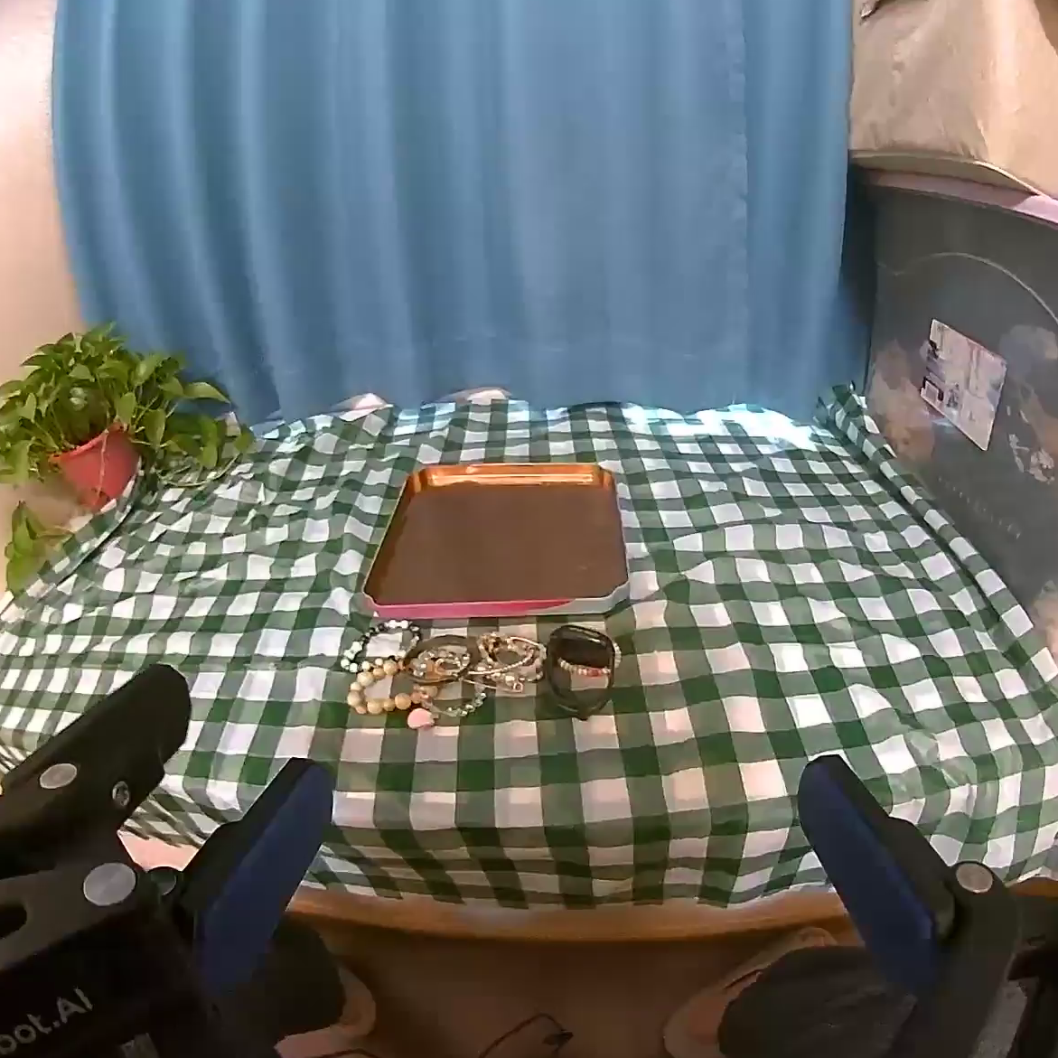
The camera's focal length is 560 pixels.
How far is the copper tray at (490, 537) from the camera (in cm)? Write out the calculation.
Real span ≈ 25.8 cm
Opposite edges: (380, 545), (621, 534)
Span in pixels = √((621 - 380)² + (545 - 534)²) = 241 px
Depth = focal length · real span / span in pixels = 560 · 25.8 / 241 = 60.0 cm
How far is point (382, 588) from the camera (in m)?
0.528
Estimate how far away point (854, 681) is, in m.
0.429
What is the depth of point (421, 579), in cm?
54.0
